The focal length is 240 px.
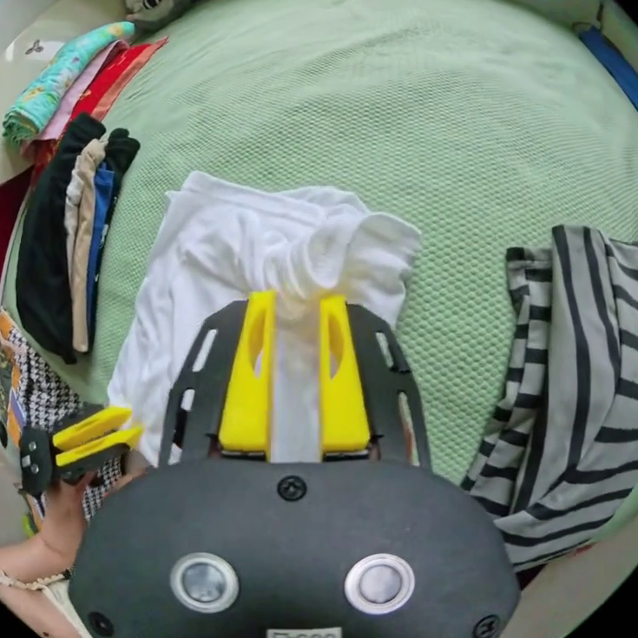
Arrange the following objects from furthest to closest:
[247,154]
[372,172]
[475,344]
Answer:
1. [247,154]
2. [372,172]
3. [475,344]

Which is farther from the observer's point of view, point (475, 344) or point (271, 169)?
point (271, 169)

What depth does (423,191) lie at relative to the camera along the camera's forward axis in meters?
0.190

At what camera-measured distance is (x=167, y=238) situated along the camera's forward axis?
22.5 centimetres

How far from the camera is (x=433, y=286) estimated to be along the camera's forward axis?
0.603 feet

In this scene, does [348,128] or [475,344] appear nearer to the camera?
[475,344]

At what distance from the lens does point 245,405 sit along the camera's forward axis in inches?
2.68

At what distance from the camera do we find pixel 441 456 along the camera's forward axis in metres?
0.175

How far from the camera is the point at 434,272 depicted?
0.604ft

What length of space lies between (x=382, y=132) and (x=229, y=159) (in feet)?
0.580

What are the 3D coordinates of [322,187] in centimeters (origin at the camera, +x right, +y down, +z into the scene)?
(0.4, -12.0, 20.3)

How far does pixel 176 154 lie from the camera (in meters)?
0.256

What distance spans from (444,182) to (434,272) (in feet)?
0.293

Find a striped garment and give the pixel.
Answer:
(594, 368)

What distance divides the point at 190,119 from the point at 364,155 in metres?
0.287

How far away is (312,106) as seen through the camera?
22.0 cm

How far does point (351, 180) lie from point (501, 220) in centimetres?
14.5

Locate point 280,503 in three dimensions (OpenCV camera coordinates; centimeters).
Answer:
(-0.7, 4.0, 4.3)
